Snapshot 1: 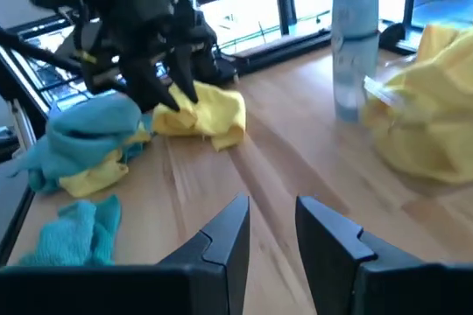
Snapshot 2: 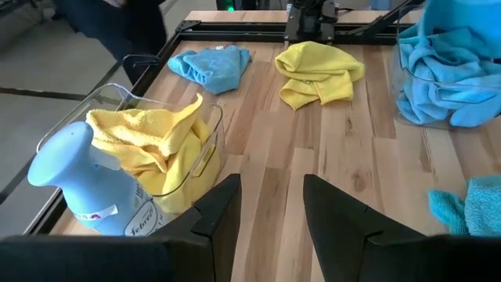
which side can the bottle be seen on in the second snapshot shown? Left.
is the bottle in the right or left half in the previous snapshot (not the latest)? Right.
